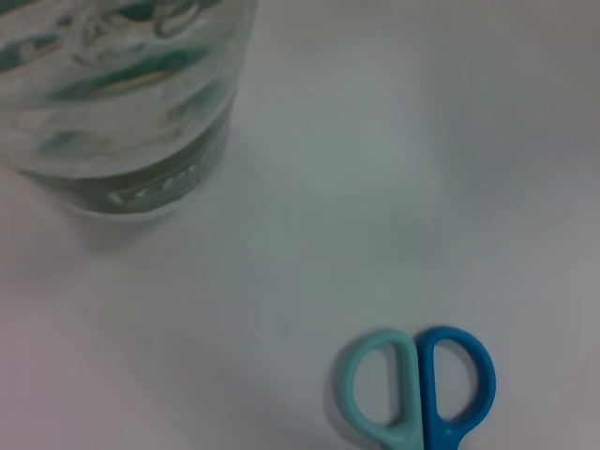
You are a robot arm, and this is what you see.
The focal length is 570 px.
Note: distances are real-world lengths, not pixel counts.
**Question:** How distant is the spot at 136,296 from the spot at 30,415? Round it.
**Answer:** 4 cm.

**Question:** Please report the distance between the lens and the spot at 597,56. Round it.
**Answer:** 21 cm.

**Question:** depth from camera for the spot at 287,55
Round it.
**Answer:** 19 cm.

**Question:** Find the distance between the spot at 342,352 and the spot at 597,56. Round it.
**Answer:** 14 cm.

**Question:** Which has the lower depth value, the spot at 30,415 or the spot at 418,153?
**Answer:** The spot at 30,415.

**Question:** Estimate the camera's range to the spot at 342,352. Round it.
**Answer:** 18 cm.

